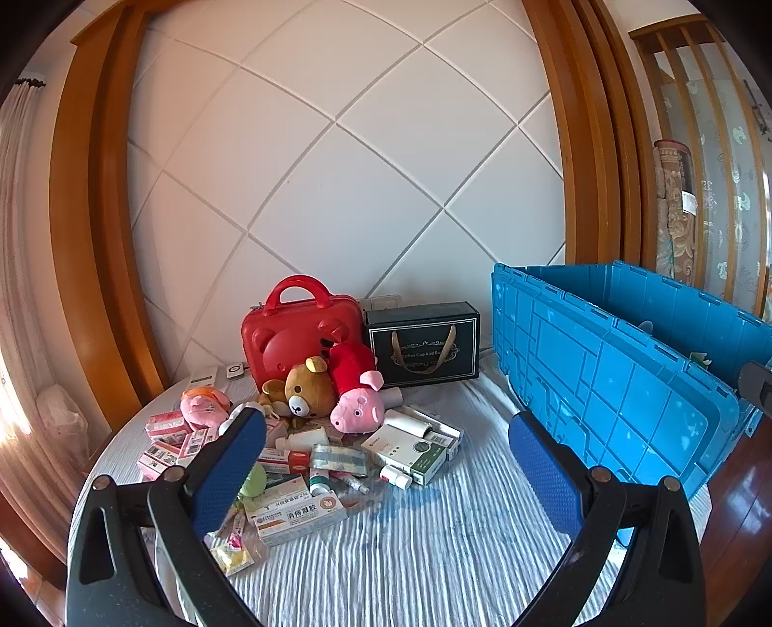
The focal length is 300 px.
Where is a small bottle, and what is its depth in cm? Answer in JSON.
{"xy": [390, 473], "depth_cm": 45.6}
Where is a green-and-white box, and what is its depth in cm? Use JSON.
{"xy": [419, 458], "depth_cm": 47.1}
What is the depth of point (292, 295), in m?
0.871
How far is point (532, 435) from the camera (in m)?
0.089
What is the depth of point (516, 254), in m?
0.902
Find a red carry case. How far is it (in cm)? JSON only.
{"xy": [280, 333], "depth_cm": 63.9}
